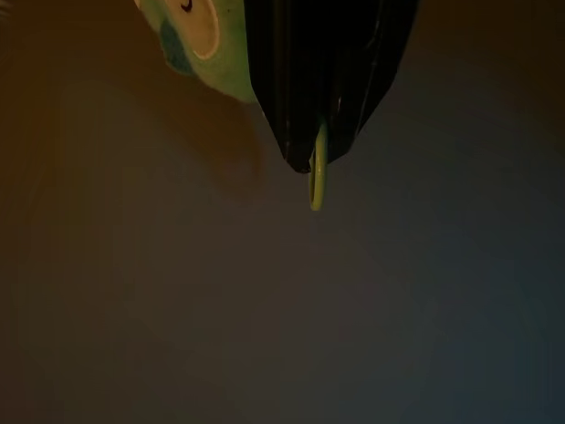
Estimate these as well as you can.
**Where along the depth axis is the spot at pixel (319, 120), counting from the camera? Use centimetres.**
7.9 cm from the camera.

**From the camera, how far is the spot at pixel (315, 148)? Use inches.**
It's 3.5 in away.

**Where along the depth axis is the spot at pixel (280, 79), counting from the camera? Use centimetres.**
Around 6.7 cm.

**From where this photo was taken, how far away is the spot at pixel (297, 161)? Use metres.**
It's 0.092 m away.

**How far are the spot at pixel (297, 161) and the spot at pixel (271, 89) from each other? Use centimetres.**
I get 2.4 cm.

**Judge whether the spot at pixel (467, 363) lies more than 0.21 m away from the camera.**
nope

